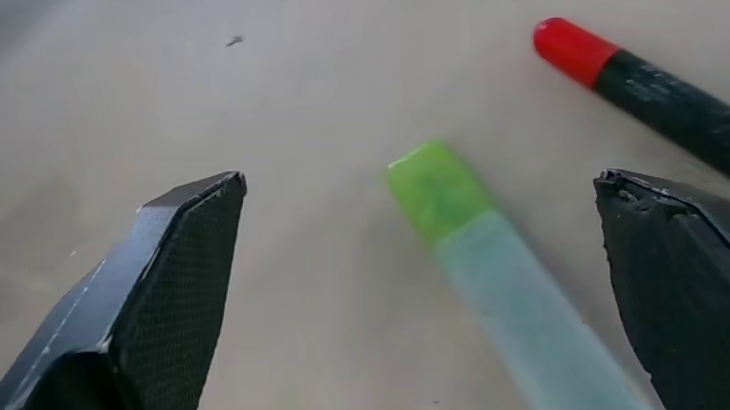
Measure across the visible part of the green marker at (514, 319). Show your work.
Physical size: about 2.0 cm
Opposite edges: (491, 338), (557, 286)
Size in the image = sqrt((557 - 491)^2 + (338 - 286)^2) = 84 px
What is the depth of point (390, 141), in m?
0.158
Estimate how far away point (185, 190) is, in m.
0.085
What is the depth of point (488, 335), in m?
0.116
